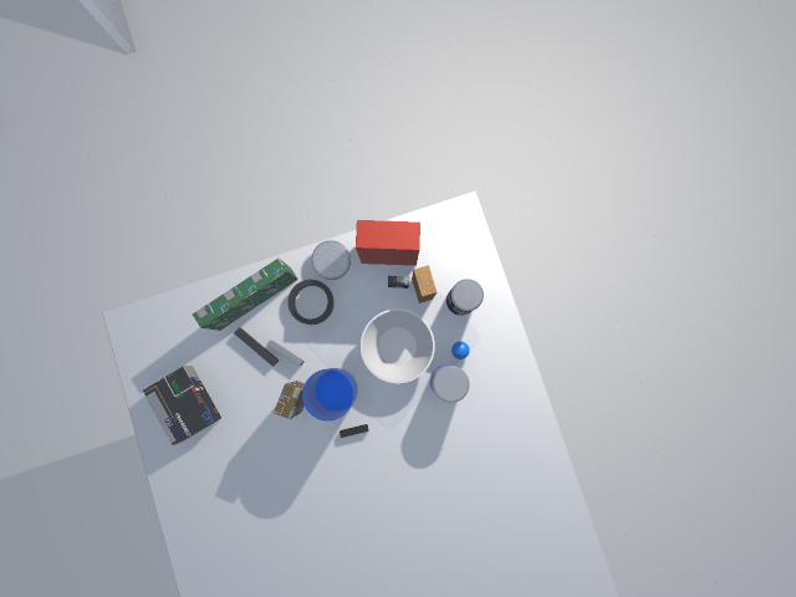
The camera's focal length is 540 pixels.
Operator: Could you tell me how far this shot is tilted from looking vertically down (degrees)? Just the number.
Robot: 6
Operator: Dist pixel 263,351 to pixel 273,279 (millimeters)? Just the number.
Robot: 181
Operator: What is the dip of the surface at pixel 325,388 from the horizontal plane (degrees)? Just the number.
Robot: 0
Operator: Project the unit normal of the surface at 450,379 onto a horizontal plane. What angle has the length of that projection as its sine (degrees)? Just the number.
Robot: 0
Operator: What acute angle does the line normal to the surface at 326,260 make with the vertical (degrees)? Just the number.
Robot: 0
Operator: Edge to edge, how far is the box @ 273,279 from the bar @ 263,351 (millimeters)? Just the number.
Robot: 21
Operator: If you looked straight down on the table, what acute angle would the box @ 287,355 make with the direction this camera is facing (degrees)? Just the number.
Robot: 58
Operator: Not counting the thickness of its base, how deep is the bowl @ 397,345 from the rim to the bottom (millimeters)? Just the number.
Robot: 57
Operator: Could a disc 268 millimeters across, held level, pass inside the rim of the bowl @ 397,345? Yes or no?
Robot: No
